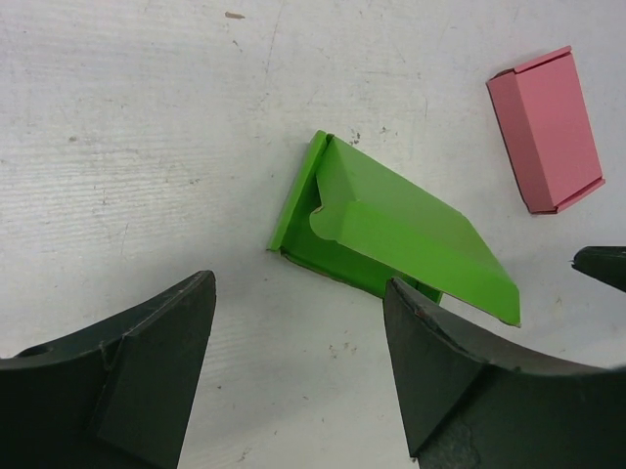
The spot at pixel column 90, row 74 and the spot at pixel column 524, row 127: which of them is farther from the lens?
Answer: The spot at pixel column 524, row 127.
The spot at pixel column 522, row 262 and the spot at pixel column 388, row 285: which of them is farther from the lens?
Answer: The spot at pixel column 522, row 262.
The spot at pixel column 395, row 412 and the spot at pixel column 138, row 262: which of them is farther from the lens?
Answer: The spot at pixel column 395, row 412.
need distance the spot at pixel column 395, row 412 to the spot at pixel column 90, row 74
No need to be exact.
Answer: 30 centimetres.
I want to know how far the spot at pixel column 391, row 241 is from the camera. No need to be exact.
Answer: 18 centimetres.
